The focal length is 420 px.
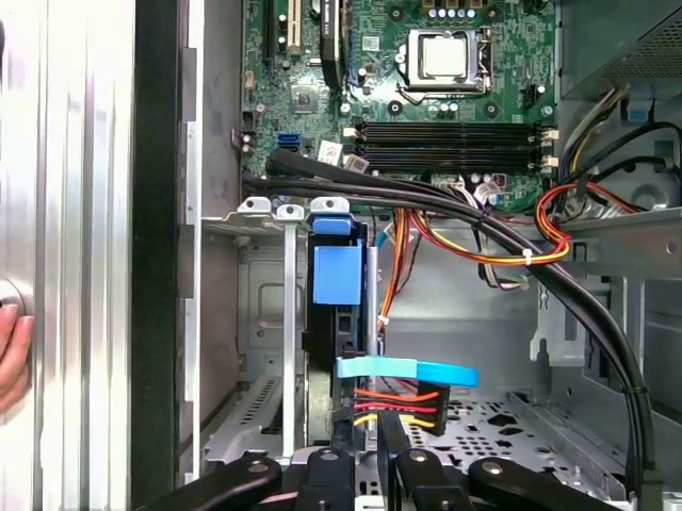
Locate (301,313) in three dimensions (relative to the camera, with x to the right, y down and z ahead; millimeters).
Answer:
(-19, 25, 200)

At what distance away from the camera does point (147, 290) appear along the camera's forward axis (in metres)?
0.176

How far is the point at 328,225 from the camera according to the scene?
18.8cm

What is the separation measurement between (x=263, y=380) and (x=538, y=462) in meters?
0.196

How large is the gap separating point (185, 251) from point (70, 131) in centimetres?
26.1

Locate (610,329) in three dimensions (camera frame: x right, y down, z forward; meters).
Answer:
(0.141, 0.036, 0.219)

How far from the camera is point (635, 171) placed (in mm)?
338

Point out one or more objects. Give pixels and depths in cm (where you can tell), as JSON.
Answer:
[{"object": "disk", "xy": [339, 287], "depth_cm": 19.1}, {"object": "green motherboard", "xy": [426, 106], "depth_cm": 33.1}, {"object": "flat blue data cable", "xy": [410, 371]}, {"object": "open computer case", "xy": [160, 213], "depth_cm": 17.6}]

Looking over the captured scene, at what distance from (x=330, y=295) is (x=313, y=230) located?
0.099ft

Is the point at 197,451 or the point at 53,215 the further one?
the point at 53,215

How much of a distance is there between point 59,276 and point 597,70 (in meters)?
0.448

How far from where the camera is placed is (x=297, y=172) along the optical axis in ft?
0.894

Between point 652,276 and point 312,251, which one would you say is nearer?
point 312,251

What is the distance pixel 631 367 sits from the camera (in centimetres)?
21.1

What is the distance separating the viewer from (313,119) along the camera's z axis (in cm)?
33.4

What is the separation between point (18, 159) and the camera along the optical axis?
356 millimetres

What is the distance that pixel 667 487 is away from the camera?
20.9cm

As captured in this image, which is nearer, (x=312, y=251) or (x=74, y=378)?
(x=312, y=251)
